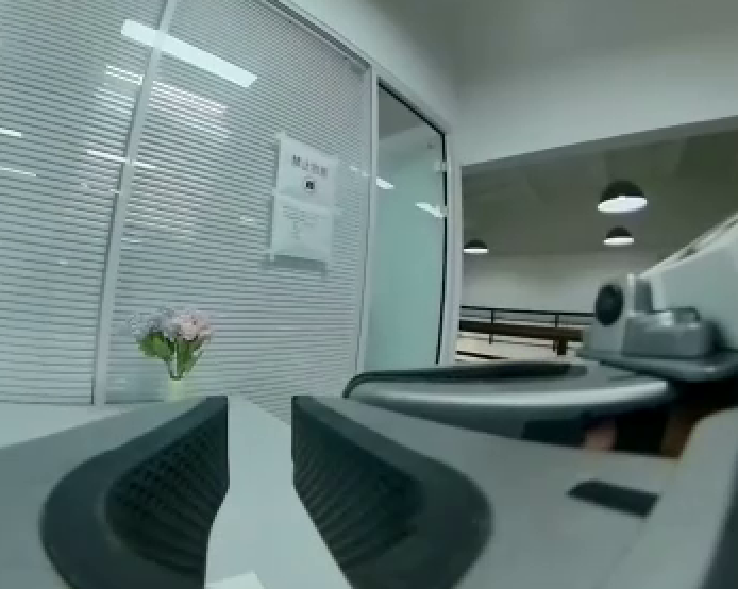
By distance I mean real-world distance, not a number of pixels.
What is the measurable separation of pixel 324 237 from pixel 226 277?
0.472 m

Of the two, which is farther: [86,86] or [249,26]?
[249,26]

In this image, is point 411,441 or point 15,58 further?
point 15,58

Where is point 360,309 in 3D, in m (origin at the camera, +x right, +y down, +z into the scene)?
(-0.038, 0.070, 1.525)

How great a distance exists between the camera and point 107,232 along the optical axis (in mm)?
654

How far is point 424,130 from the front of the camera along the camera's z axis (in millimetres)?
2105

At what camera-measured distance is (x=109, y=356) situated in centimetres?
69.4

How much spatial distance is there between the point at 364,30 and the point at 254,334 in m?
1.762

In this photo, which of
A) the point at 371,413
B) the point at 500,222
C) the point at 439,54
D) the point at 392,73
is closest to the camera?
the point at 371,413

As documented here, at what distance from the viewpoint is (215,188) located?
907mm

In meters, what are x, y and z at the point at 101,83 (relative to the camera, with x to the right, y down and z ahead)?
(-0.730, -0.599, 0.560)

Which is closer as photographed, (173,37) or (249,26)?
(173,37)

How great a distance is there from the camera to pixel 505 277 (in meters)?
5.356

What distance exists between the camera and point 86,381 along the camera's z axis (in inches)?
25.37

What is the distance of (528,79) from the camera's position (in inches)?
80.41

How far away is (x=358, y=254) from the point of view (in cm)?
149.4

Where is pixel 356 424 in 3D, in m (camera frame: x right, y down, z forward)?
(-0.003, 0.040, 0.099)

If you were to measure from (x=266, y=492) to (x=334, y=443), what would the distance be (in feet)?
1.954

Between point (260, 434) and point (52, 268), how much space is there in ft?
2.319

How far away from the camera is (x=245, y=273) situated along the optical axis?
103.0 cm

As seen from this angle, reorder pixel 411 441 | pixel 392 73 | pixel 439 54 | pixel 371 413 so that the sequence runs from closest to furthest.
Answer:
pixel 411 441, pixel 371 413, pixel 392 73, pixel 439 54

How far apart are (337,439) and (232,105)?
1.178 metres

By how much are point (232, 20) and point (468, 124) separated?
1966 millimetres
